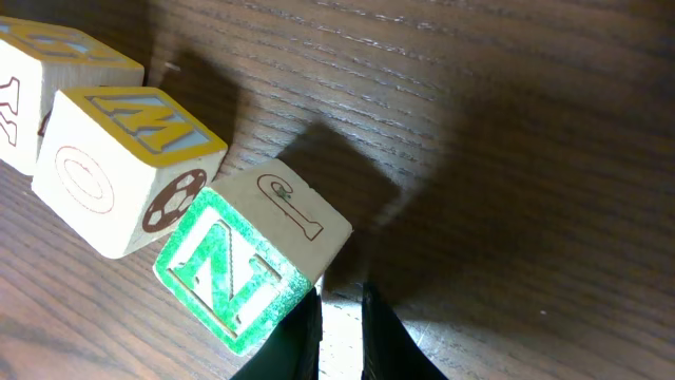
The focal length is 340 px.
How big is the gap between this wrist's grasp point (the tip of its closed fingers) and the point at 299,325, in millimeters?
28

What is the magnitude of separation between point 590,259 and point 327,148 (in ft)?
0.215

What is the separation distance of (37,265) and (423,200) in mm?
164

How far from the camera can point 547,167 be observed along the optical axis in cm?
7.3

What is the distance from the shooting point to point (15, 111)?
0.087m

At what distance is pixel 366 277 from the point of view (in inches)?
3.73

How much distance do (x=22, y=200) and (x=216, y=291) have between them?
11.8 centimetres

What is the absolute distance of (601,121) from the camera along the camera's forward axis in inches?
2.69

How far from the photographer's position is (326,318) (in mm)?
103

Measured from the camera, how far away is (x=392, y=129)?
82mm

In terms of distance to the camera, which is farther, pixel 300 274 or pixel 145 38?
pixel 145 38

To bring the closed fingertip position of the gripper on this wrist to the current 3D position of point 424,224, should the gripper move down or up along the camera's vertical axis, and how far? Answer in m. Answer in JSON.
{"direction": "up", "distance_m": 0.026}

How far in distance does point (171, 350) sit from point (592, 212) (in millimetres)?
144

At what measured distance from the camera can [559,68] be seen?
0.224 ft

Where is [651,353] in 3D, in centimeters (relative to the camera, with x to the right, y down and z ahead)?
(7.1, 3.7, 7.6)

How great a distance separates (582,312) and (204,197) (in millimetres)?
90

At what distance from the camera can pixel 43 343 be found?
0.161 meters

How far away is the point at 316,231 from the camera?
3.17 inches

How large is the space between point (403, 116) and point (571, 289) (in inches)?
2.19

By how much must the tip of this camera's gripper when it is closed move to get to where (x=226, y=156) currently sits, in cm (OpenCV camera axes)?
(-3.1, -4.4, 0.5)

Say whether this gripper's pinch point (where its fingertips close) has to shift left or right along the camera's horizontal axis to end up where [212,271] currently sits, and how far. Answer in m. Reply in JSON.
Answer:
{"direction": "left", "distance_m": 0.027}

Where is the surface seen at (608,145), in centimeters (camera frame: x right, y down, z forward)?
(5.6, -0.9, 6.9)

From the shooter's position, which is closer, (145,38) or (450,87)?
(450,87)

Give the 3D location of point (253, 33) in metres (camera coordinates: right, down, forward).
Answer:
(-0.021, -0.040, 0.087)
